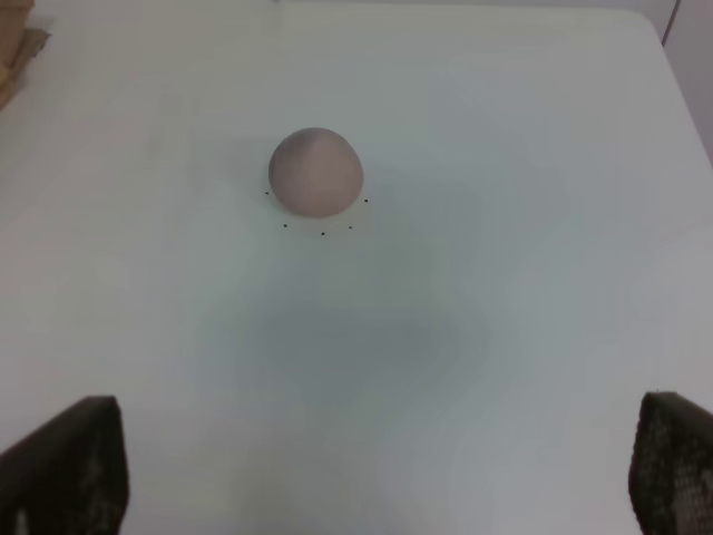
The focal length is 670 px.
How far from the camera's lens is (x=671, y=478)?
0.351ft

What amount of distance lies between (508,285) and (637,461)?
344 mm

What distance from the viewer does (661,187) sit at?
51.9cm

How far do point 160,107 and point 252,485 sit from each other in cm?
35.6

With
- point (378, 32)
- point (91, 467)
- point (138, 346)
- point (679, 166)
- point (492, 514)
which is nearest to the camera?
point (91, 467)

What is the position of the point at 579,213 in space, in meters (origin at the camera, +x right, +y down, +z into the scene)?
(0.168, -0.043, 0.501)

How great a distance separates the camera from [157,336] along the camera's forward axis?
0.433 m

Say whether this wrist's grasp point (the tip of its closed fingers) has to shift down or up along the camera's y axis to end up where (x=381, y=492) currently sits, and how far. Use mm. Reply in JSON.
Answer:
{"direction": "down", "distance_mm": 89}

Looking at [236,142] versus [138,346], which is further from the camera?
[236,142]

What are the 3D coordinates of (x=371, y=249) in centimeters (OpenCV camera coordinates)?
(1.3, -1.6, 48.0)

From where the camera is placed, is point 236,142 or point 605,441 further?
point 236,142

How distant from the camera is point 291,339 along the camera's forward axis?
1.413 feet

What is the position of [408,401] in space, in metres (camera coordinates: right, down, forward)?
(0.032, 0.078, 0.402)

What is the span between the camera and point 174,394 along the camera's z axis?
1.334 feet

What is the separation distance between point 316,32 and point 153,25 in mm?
163

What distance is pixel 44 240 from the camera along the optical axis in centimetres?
48.7

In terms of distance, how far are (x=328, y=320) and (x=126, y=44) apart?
1.259ft

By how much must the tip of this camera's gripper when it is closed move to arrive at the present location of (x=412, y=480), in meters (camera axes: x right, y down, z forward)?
(0.028, 0.084, 0.251)

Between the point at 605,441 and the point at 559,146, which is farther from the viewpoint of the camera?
the point at 559,146

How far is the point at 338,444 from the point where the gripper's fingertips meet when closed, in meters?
0.274

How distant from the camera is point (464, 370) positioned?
1.363 ft

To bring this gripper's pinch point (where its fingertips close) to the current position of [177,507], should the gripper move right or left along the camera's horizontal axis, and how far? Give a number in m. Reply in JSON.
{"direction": "left", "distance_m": 0.099}

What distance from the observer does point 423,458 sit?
1.244ft

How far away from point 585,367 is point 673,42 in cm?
46.3

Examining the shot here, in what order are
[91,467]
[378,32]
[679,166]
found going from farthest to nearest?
[378,32], [679,166], [91,467]

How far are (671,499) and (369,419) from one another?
0.966ft

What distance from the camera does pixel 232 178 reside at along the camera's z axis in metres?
0.529
